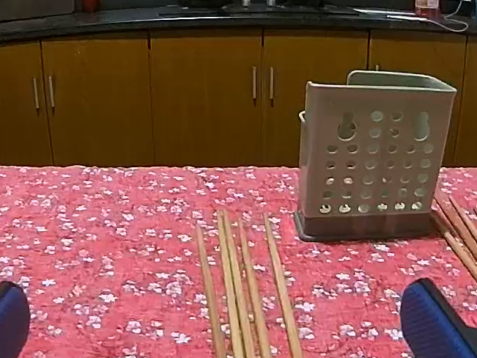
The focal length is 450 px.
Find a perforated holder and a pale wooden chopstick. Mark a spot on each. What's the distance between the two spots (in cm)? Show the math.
Perforated holder: at (374, 134), depth ≈ 35.7 cm
Pale wooden chopstick: at (248, 263), depth ≈ 35.2 cm
Difference across the image ≈ 14.7 cm
Depth difference = 35.7 - 35.2 = 0.5 cm
Straight-line distance = √(difference across the image² + depth difference²) = √(14.7² + 0.5²) = 14.7 cm
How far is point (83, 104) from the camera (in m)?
1.49
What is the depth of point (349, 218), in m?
0.39
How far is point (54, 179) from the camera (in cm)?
52.1
